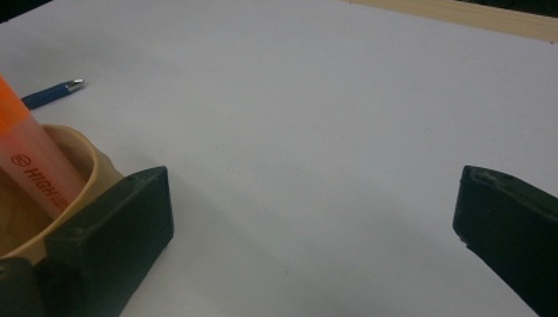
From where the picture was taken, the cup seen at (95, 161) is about 13.3 centimeters away.
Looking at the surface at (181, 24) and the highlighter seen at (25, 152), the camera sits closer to the highlighter seen at (25, 152).
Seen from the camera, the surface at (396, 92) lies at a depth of 24.9 centimeters.
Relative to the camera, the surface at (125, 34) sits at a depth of 36.6 centimeters.
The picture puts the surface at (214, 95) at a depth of 27.5 centimeters.
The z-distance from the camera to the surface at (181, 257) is 18.4 centimeters.
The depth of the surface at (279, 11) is 35.8 centimeters.
